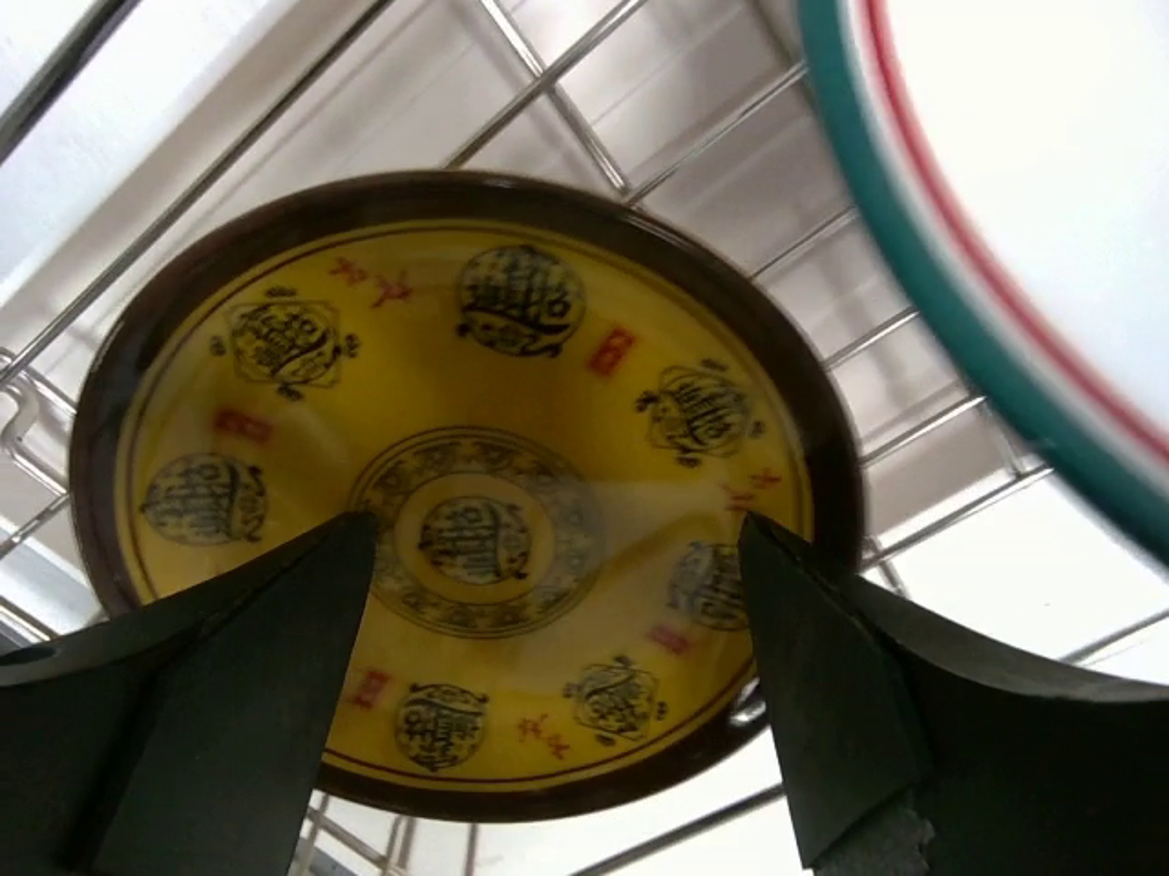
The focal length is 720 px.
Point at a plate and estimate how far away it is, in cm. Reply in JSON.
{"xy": [501, 364], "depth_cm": 12.7}
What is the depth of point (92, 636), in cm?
8.2
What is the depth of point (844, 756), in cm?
8.9
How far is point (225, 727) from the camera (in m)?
0.09
